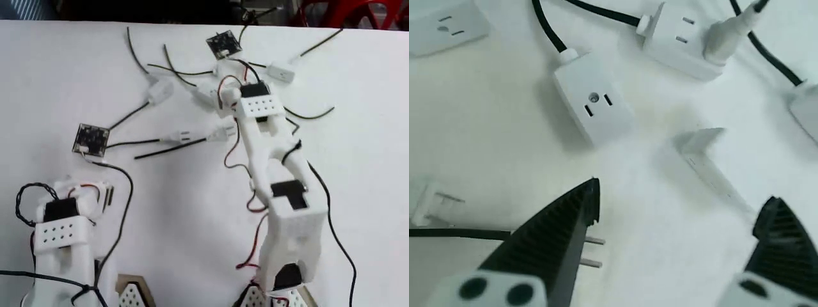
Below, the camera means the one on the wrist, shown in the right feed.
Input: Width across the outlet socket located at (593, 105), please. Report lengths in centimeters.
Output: Around 2.8 centimeters
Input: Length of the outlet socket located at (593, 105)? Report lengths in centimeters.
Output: Around 5.0 centimeters
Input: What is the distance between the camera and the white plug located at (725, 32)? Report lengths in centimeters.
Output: Around 15.4 centimeters
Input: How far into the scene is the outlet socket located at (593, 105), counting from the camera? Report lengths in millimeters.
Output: Around 158 millimeters
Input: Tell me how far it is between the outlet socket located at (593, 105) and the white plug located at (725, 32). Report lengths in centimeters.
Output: Around 7.9 centimeters
